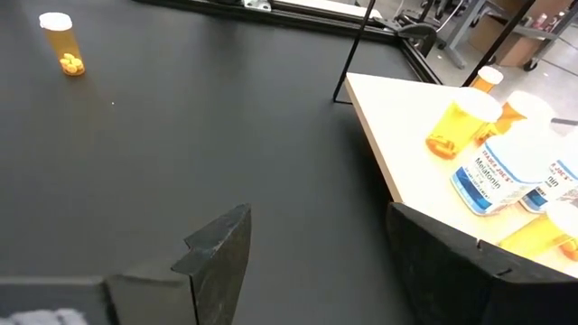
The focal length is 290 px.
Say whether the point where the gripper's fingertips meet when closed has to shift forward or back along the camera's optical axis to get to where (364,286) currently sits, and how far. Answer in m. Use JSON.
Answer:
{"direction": "forward", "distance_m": 0.145}

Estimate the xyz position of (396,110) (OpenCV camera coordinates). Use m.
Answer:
(0.130, -0.066, 0.361)

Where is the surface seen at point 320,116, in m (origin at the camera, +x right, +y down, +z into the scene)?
(0.040, -0.066, 0.397)

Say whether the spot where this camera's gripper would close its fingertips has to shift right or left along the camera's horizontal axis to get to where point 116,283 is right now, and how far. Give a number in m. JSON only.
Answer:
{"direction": "left", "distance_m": 0.032}

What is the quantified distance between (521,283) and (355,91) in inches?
13.36

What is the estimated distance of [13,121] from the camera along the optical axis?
0.928ft

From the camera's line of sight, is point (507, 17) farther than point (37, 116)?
Yes

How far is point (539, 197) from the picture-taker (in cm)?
28.2

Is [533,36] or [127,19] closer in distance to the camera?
[127,19]

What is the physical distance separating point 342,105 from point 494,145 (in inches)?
8.41

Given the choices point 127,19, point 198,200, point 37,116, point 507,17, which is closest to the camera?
point 198,200

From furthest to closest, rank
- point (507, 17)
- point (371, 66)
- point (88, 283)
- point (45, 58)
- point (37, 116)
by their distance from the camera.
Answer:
point (507, 17) > point (371, 66) > point (45, 58) > point (37, 116) > point (88, 283)

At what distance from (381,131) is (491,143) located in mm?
106

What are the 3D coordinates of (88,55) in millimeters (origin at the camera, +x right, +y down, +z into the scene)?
(-260, -140, 371)

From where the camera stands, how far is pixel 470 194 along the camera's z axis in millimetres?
273

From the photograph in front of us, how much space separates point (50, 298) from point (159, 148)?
0.29 meters

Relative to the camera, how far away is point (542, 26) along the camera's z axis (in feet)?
9.18

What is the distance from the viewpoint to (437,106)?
0.39m

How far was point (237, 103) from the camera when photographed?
0.38 metres

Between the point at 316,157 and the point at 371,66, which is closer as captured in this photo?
the point at 316,157

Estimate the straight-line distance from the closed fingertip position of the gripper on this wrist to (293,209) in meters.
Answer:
0.18

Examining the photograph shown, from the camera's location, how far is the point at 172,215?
0.843 feet

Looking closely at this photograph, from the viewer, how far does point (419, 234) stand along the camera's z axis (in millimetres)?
83

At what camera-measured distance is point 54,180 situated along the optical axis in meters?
0.25

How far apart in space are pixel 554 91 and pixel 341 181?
359.8cm

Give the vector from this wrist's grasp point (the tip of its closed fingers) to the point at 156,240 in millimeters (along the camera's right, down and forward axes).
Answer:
(-121, 44, 130)

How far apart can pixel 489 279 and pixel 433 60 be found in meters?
3.08
